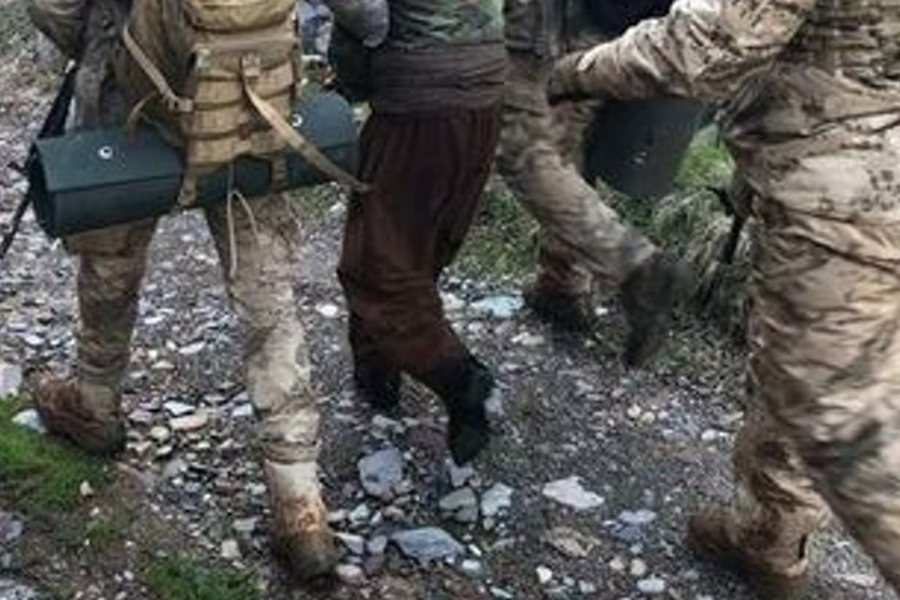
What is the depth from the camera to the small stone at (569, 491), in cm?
471.5
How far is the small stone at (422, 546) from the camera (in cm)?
446.1
